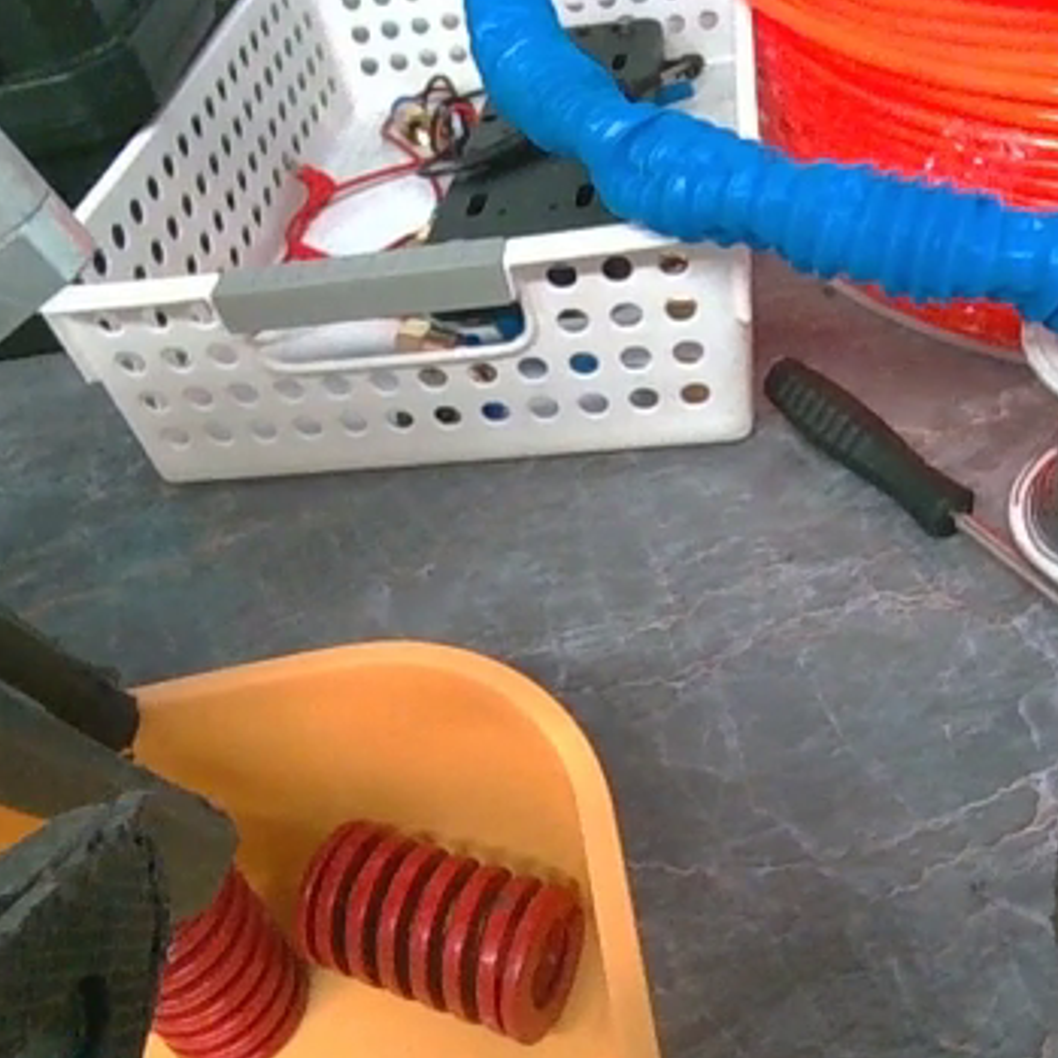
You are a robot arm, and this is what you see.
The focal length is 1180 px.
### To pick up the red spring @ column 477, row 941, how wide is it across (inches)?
1.1 inches.

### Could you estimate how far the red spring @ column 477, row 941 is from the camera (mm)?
220 millimeters.

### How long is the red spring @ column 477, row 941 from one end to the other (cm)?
5.6 centimeters.

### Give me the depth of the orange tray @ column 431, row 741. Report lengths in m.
0.229 meters.

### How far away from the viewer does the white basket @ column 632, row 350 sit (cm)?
32.5 centimeters.

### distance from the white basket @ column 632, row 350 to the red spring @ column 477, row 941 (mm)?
163 millimeters.

